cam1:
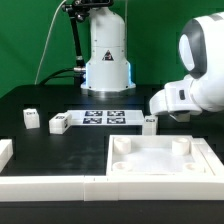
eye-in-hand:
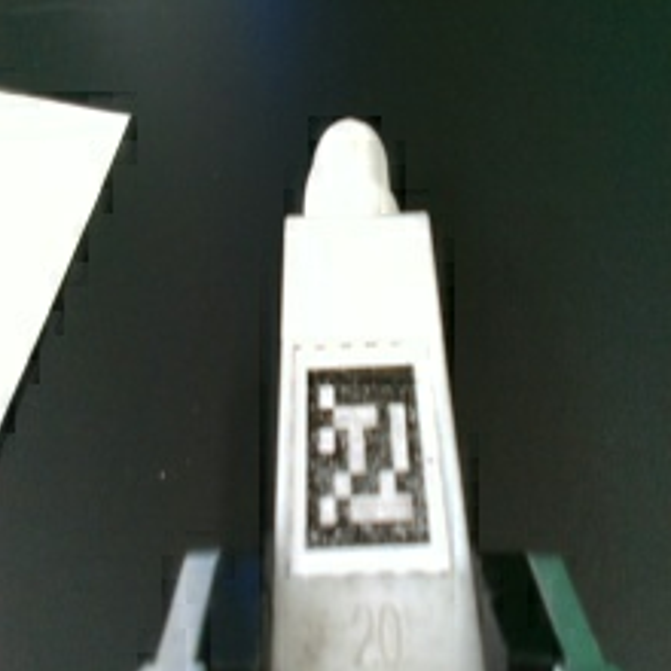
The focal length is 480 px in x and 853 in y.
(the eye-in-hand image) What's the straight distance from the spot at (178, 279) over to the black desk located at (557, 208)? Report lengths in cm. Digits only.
11.2
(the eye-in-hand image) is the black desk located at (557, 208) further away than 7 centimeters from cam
Yes
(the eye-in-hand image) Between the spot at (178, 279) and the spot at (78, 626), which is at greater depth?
spot at (178, 279)
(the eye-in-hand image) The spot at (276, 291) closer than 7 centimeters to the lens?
No
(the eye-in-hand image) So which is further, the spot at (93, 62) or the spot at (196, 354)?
spot at (93, 62)
